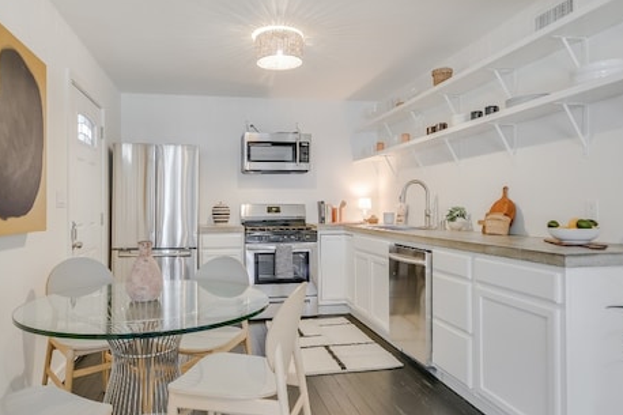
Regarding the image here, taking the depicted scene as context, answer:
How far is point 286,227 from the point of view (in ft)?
15.6

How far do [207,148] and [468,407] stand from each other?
3845 millimetres

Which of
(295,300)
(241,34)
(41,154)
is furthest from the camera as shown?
(241,34)

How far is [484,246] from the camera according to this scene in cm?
232

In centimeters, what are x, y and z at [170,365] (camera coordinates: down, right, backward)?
(73, -65, -211)

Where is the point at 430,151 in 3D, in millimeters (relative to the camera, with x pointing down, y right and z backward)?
(-519, 1107, -4184)

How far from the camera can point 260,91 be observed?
5015 millimetres

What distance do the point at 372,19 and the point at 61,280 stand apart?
2511 mm

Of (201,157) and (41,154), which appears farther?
(201,157)

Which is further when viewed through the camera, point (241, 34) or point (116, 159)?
point (116, 159)

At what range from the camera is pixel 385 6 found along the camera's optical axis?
2.86 meters

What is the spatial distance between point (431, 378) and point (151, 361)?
6.07 feet

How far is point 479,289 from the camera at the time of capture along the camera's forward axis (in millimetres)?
2401

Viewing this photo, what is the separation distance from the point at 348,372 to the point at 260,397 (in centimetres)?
158

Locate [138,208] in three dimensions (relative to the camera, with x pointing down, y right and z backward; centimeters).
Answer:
(1, -168, -441)

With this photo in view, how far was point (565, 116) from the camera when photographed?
2561 millimetres

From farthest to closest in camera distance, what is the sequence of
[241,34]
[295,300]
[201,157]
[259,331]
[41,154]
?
[201,157], [259,331], [241,34], [41,154], [295,300]

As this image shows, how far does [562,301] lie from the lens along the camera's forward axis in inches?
72.6

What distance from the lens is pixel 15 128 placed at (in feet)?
7.02

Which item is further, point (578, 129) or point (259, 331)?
point (259, 331)

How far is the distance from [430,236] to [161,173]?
2.77 m

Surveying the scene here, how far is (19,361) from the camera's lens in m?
2.37

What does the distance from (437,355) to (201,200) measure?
3290 millimetres
